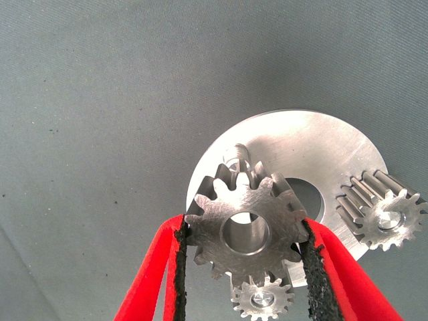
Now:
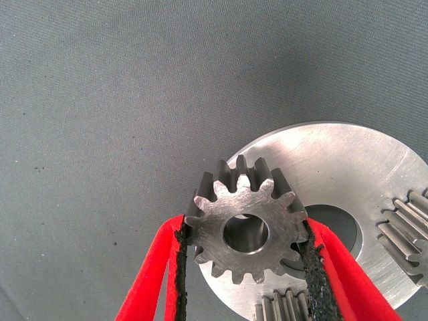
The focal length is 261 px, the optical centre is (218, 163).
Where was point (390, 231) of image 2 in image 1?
[346, 203]
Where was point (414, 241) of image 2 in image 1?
[361, 207]
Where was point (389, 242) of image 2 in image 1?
[345, 212]
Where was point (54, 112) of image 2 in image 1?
[72, 81]
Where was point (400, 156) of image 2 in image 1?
[358, 142]
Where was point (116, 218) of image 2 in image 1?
[119, 179]
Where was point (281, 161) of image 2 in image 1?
[264, 139]
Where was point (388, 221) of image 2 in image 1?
[345, 195]
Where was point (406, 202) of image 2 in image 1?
[360, 181]
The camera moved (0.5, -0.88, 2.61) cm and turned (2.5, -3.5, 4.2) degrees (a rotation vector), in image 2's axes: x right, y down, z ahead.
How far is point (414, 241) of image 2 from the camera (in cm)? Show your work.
Match in image 1: (361, 207)
Lens distortion: small
With the camera's turn undone = (361, 207) rotated by (-2.5, 3.5, -4.2) degrees = (387, 209)
Shift in y = 209 - 241 = -32 px
Pixels from centre = 209 - 163 = 46 px
Depth = (focal length × move down - pixels from centre × move ahead) / shift = (261 × (-0.88) - 46 × 2.61) / (-32) = (-229.68 - 120.06) / (-32) = -349.74 / (-32) = 10.9 cm
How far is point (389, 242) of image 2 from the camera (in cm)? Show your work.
Match in image 1: (345, 212)
Lens distortion: small
With the camera's turn undone = (345, 212) rotated by (-2.5, 3.5, -4.2) degrees = (370, 215)
Shift in y = 215 - 242 = -27 px
Pixels from centre = 215 - 163 = 52 px
Depth = (focal length × move down - pixels from centre × move ahead) / shift = (261 × (-0.88) - 52 × 2.61) / (-27) = (-229.68 - 135.72) / (-27) = -365.4 / (-27) = 13.5 cm
